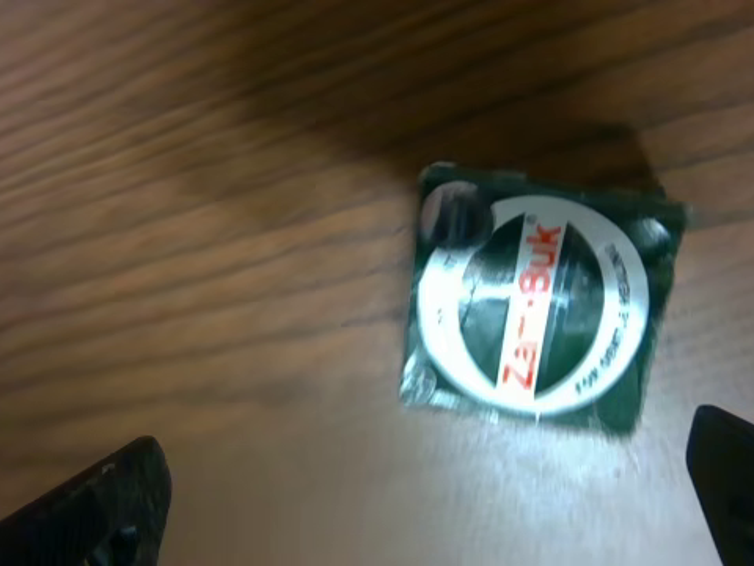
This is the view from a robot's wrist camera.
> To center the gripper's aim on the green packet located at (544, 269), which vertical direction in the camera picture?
Up
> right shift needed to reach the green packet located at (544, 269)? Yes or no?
Yes
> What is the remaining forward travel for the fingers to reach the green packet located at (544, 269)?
35 millimetres
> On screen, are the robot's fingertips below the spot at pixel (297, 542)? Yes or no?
No
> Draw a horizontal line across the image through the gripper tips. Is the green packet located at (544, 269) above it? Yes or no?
Yes
